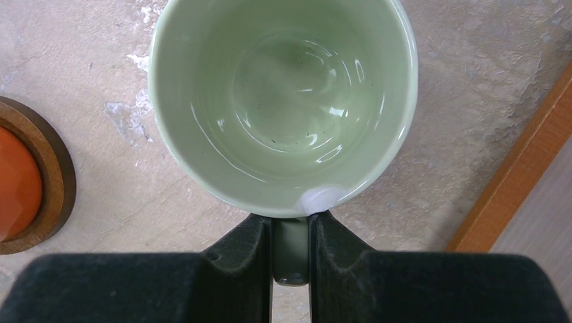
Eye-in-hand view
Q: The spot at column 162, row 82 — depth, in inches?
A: About 4.1 inches.
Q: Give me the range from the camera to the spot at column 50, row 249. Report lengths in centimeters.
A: About 22.4 centimeters.
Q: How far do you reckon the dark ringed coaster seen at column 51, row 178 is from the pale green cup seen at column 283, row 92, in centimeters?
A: About 16.1 centimeters.
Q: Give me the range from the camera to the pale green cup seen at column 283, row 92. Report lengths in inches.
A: About 6.9 inches.
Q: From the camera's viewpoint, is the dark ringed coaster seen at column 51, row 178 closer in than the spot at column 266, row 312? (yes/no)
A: No.
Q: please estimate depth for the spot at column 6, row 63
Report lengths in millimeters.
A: About 202 millimeters.
